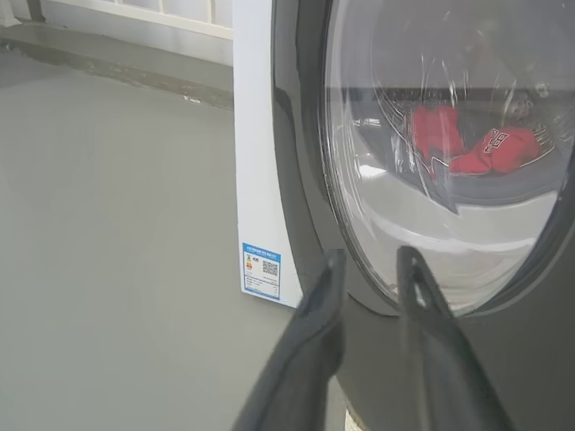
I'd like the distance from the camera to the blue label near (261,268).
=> 67.8 centimeters
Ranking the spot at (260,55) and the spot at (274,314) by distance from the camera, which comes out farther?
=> the spot at (274,314)
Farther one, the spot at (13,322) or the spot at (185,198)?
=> the spot at (185,198)
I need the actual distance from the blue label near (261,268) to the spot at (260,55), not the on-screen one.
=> 35.4 centimeters
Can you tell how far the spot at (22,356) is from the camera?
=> 65.2 centimeters
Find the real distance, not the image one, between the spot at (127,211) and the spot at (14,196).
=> 26.6 centimeters
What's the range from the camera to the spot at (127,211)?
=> 95.3 centimeters
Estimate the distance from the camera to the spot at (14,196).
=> 99.9 centimeters
